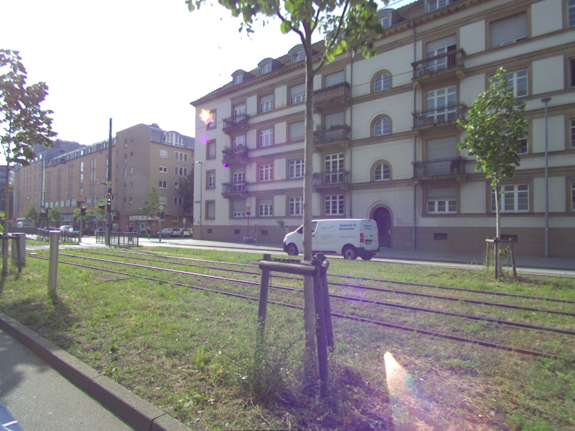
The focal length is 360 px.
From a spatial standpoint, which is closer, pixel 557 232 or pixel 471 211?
pixel 557 232

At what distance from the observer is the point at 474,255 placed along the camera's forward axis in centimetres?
2169

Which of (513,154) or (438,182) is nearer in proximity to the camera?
(513,154)

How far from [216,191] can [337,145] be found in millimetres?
14896

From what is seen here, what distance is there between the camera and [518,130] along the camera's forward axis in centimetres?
1123

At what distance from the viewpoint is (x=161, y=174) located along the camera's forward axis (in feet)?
205

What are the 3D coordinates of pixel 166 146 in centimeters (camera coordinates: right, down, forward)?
(-2193, -1210, 6336)

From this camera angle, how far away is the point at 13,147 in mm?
9808

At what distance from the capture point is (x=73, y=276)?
10.1 m

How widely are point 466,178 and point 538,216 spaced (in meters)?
4.16

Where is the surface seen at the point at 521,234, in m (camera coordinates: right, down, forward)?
(12.87, 1.03, 20.63)

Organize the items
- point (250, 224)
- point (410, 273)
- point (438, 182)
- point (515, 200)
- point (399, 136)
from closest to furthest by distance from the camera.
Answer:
1. point (410, 273)
2. point (515, 200)
3. point (438, 182)
4. point (399, 136)
5. point (250, 224)

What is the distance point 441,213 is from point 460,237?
1855 mm

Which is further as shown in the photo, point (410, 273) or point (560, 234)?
point (560, 234)

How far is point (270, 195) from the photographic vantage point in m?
32.3

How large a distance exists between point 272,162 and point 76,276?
2361 centimetres

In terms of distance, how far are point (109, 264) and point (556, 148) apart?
22.8 metres

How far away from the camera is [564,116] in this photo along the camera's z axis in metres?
19.7

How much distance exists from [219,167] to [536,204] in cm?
2674

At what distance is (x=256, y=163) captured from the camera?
110ft

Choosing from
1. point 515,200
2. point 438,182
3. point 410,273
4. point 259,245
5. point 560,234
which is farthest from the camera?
point 259,245

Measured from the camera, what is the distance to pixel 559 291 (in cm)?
927

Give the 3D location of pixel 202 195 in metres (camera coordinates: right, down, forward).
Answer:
(-9.28, -2.16, 38.49)
